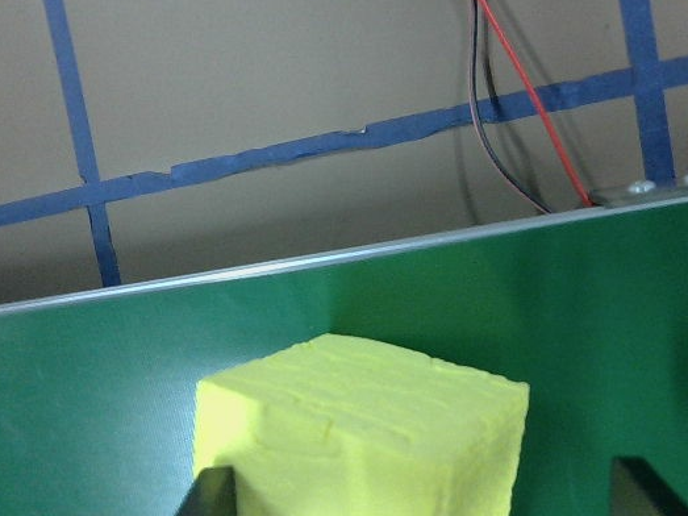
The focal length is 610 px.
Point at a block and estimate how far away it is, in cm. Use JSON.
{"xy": [358, 464], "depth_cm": 12.4}
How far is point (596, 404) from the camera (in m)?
0.170
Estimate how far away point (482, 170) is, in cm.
23.7
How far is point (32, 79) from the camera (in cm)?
27.9
